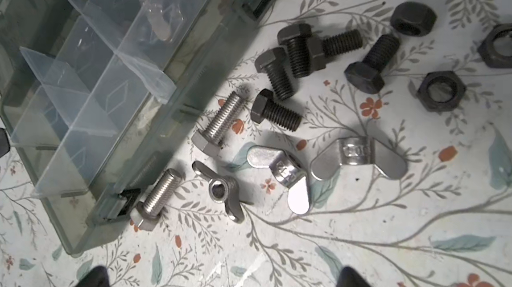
When the gripper slides sideways to push the silver screw at (171, 179), which side of the gripper leads, left or right, from the camera's view?
left
With x increasing rightward, is the step dx from the silver screw at (171, 179) to the image centre positive?
yes
